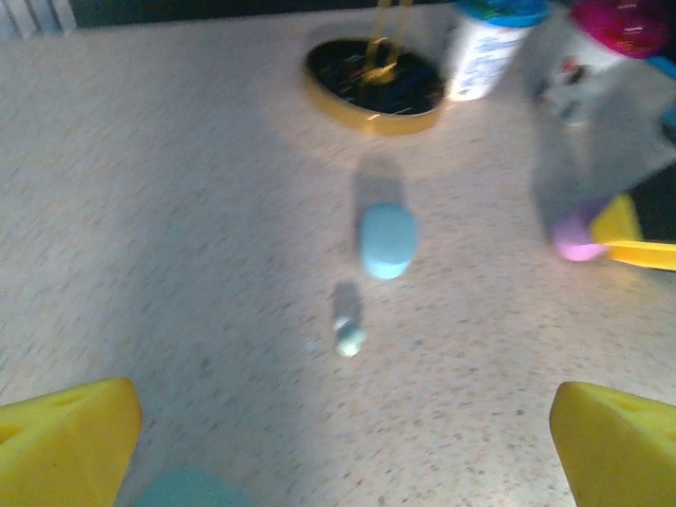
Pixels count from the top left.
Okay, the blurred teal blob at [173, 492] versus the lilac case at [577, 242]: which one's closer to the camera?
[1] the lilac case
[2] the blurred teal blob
[2]
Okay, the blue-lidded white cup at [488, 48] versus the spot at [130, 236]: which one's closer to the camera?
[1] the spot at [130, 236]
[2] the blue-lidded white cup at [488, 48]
[1]
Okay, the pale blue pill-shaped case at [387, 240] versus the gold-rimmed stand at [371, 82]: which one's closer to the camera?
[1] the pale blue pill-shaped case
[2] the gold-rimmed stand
[1]
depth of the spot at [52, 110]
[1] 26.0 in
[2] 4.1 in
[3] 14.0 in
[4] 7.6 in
[3]
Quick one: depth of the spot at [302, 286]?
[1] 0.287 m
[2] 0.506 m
[1]
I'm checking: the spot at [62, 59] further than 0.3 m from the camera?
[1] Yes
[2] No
[1]
